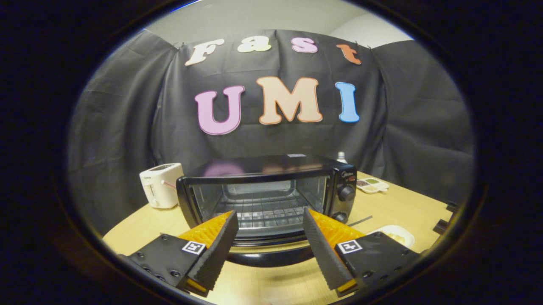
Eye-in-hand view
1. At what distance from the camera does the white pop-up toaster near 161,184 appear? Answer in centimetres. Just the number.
35.1
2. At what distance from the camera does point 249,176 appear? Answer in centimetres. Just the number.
20.2
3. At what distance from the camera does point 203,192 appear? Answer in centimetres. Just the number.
23.5
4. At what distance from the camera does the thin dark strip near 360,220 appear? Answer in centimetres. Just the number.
30.6
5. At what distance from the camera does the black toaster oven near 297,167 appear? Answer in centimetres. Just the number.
24.8
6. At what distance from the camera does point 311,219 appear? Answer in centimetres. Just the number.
11.8
